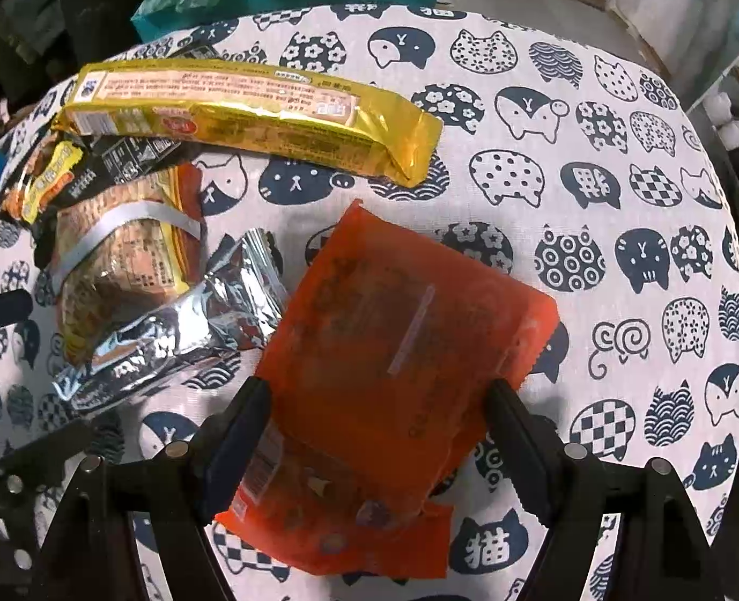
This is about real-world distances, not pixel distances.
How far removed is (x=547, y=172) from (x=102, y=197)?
22.3 cm

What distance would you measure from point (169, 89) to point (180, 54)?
7.0 cm

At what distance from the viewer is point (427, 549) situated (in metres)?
0.093

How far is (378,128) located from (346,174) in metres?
0.034

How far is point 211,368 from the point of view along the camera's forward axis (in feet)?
0.450

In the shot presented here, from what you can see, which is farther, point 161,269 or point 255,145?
point 255,145

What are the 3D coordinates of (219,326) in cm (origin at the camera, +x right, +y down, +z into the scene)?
(-6.0, 1.0, 12.1)

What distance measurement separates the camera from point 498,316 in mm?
112

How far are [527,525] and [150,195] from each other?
0.743 feet

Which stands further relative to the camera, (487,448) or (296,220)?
(296,220)

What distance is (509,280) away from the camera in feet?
0.384

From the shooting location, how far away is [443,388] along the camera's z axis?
106mm

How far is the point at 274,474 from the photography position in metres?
0.106

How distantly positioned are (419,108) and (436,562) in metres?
0.196

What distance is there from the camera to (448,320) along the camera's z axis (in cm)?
11.2

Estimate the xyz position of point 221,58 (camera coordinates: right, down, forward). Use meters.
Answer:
(-0.098, -0.158, 0.157)

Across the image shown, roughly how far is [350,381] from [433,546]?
7.0cm

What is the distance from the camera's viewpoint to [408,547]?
0.094 m

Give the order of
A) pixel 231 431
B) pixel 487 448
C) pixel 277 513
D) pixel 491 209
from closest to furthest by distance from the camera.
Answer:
1. pixel 231 431
2. pixel 277 513
3. pixel 487 448
4. pixel 491 209

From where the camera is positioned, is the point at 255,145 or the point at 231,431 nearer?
the point at 231,431

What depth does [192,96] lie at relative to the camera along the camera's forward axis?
0.361ft

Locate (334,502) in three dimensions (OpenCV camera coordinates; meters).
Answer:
(-0.013, 0.071, 0.100)

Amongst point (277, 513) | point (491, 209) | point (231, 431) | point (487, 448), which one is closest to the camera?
point (231, 431)
